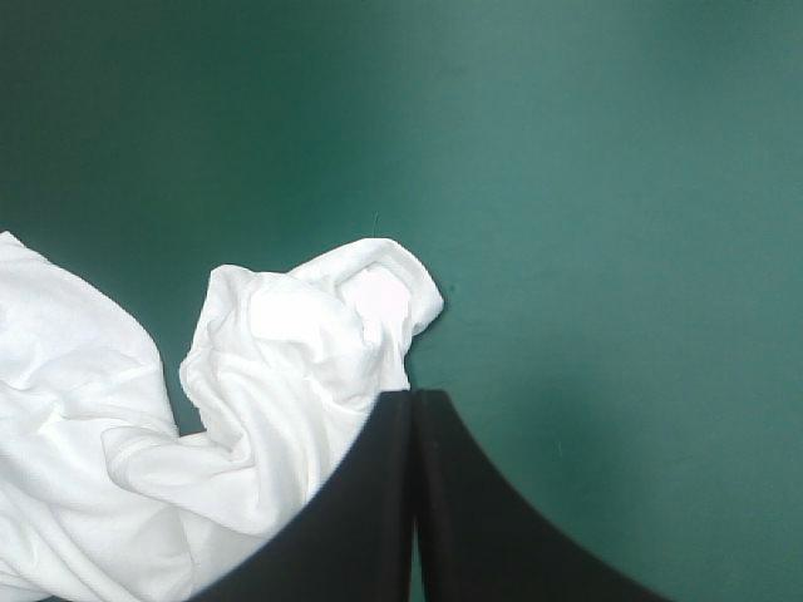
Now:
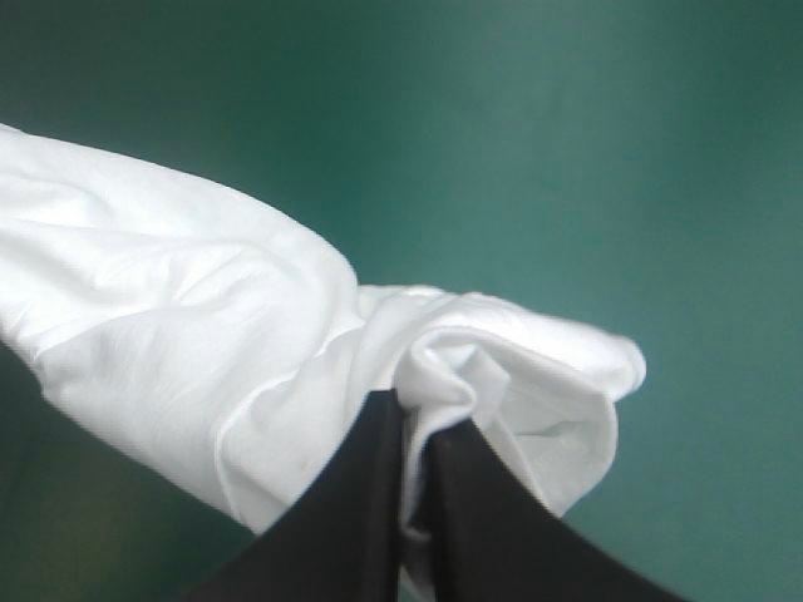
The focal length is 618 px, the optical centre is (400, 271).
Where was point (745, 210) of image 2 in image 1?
[698, 37]
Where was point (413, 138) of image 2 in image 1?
[289, 52]
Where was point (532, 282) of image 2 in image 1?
[456, 191]
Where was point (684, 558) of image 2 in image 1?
[683, 476]
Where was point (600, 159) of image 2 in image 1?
[510, 20]
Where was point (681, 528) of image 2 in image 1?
[674, 441]
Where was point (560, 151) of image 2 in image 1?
[461, 22]
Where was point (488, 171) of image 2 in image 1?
[382, 69]
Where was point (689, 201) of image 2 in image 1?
[626, 44]
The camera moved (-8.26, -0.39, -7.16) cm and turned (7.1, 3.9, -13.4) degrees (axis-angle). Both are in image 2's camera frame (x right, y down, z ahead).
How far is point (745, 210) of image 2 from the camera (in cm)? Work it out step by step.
Same point in image 1: (698, 37)
Lens distortion: small
Corrected for the turn = (698, 37) rotated by (-7.1, -3.9, 13.4) degrees = (674, 191)
Shift in x = 674 - 745 = -71 px
Pixels from centre = 674 - 400 = 274 px
Depth = (focal length * move right - pixels from centre * move ahead) / shift = (618 * (-8.26) - 274 * (-7.16)) / (-71) = (-5104.68 - (-1961.84)) / (-71) = -3142.84 / (-71) = 44.3 cm
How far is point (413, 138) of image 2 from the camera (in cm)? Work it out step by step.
Same point in image 1: (289, 52)
Lens distortion: small
Corrected for the turn = (289, 52) rotated by (-7.1, -3.9, 13.4) degrees = (294, 109)
Shift in x = 294 - 413 = -119 px
Pixels from centre = 294 - 400 = -106 px
Depth = (focal length * move right - pixels from centre * move ahead) / shift = (618 * (-8.26) - (-106) * (-7.16)) / (-119) = (-5104.68 - 758.96) / (-119) = -5863.64 / (-119) = 49.3 cm
